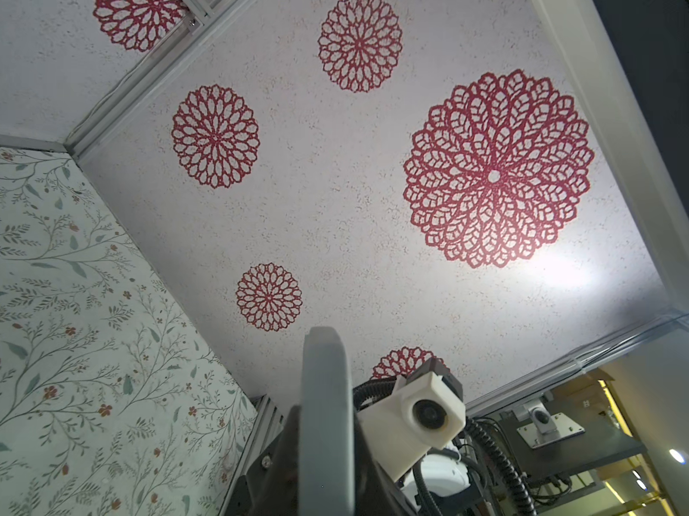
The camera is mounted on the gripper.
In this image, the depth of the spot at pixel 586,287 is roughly 70.2 cm.
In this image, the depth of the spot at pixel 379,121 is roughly 62.9 cm.
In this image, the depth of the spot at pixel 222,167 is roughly 65.5 cm.
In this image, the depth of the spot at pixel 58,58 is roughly 45.9 cm.
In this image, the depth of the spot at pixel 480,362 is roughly 74.8 cm.
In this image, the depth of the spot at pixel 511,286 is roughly 70.5 cm.
